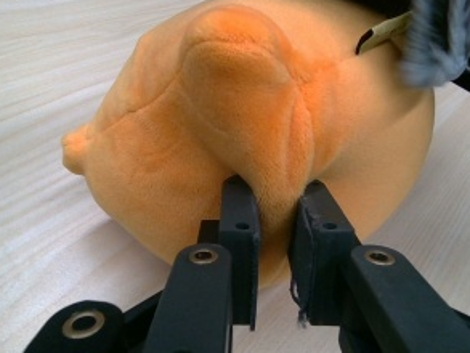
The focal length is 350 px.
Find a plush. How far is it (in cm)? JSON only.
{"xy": [246, 130], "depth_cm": 8.9}
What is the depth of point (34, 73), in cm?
23.0
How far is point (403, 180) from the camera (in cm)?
13.2
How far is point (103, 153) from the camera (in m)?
0.118
